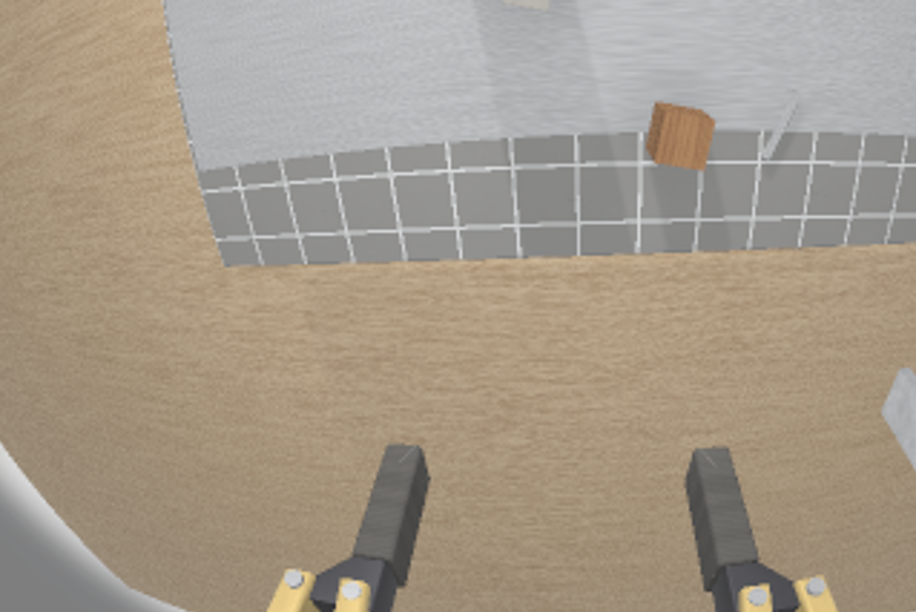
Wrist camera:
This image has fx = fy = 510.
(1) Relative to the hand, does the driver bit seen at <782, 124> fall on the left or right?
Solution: Right!
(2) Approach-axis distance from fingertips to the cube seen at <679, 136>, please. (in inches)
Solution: Around 8.9 inches to go.
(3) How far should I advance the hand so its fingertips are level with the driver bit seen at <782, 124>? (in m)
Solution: Roughly 0.255 metres ahead of the tips.
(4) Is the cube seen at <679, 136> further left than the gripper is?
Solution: No.
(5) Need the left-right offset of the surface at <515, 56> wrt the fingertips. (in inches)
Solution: Maybe 1.2 inches left.
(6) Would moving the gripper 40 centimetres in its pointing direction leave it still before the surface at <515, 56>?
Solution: No.
